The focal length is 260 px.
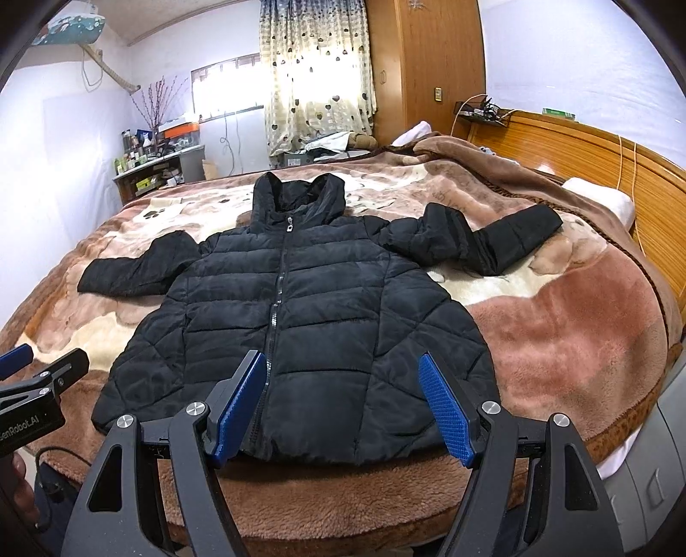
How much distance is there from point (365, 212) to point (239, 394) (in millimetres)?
684

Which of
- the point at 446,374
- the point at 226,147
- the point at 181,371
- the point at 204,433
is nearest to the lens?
the point at 204,433

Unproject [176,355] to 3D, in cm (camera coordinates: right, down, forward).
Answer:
(-22.9, 9.0, 30.7)

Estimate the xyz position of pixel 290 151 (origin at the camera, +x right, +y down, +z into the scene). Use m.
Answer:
(-0.413, -1.098, 1.870)

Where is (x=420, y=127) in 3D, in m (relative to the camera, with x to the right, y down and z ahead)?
(0.411, -0.855, 1.170)

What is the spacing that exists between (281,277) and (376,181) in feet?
2.32

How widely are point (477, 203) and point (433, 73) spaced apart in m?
1.07

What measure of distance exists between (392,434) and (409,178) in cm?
98.7

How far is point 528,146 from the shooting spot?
843 mm

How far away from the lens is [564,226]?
39.1 cm

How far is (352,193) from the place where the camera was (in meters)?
0.86

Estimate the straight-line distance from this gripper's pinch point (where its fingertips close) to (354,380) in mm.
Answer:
146

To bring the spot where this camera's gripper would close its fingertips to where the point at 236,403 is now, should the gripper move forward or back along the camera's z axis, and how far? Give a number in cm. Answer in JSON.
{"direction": "back", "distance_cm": 5.0}

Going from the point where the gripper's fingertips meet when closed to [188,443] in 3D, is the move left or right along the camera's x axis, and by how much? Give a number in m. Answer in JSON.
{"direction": "left", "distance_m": 0.045}

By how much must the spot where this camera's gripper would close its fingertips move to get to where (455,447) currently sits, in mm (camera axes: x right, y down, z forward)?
(35, 14, -61)

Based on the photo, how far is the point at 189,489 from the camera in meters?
0.04

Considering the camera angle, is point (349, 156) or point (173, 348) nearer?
point (173, 348)

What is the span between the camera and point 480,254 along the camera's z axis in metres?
0.45

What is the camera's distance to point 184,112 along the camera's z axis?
5.183 ft

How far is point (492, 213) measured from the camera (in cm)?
55.6

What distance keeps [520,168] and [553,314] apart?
1.841 ft

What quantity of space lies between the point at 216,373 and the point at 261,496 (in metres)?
0.15

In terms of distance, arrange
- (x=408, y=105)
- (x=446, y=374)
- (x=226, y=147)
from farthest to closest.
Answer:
(x=226, y=147) → (x=408, y=105) → (x=446, y=374)

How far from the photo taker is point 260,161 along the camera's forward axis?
1965mm

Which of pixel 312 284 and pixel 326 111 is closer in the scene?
pixel 312 284

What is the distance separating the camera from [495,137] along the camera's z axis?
1046 mm

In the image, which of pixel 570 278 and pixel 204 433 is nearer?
pixel 204 433
